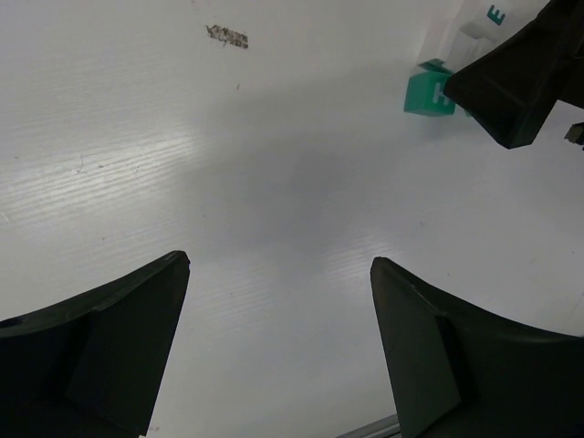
Q: What depth does the camera see point (47, 262) at? Round it.
A: 27 centimeters
Q: Point (47, 262) and point (467, 418): distance? Round it.
A: 30 centimeters
Q: Let me know the depth of point (251, 297). Round it.
A: 31 centimeters
Q: How much further from the lens than point (477, 401) is point (8, 154)? Round it.
A: 19 centimeters
Q: If I'm looking through this camera, how far away is point (467, 418)? Round it.
A: 7 centimeters
Q: i need the depth for point (174, 245)
Round it.
A: 29 centimeters
Q: How far into the scene is point (90, 41), counting from the camera? Round it.
A: 25 centimeters
